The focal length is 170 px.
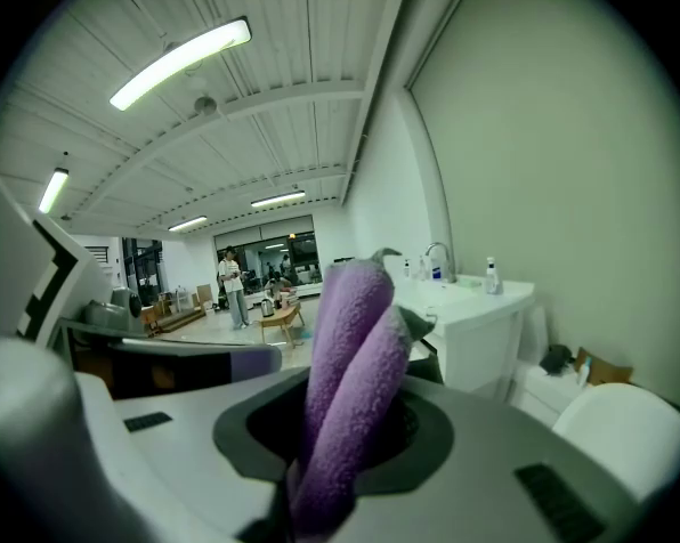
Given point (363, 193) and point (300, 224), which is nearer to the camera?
point (363, 193)

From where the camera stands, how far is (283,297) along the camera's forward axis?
2.470 meters

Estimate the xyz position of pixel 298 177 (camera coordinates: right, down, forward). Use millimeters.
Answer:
(-808, -1851, 3133)

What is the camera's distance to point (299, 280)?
445.1 cm

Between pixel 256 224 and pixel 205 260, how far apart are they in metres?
1.825

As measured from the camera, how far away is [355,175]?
3.229 meters

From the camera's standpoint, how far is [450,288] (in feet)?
2.936

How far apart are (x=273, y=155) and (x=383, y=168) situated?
1.811 m

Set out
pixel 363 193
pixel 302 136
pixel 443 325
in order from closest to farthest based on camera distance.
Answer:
pixel 443 325 → pixel 302 136 → pixel 363 193

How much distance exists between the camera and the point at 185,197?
2727 millimetres

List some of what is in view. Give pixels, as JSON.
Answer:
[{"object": "purple eggplant", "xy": [348, 363]}]

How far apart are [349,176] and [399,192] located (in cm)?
204.5

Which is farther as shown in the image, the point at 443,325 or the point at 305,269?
the point at 305,269

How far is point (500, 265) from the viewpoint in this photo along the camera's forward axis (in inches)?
31.04

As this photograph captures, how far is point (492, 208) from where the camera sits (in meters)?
0.783

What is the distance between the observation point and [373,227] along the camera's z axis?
2675mm

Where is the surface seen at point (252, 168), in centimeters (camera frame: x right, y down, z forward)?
(-152.0, -183.2, 262.5)

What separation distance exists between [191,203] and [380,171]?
154.53 inches
